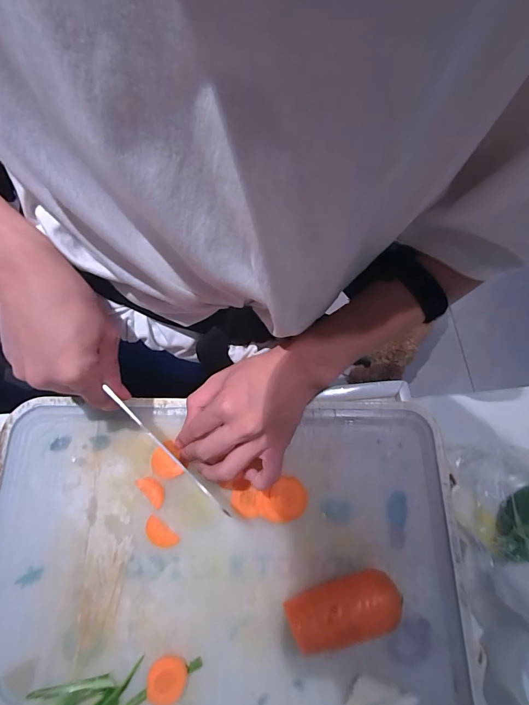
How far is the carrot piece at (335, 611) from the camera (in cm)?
28.9
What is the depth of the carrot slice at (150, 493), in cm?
32.7
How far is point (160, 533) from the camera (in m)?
0.314
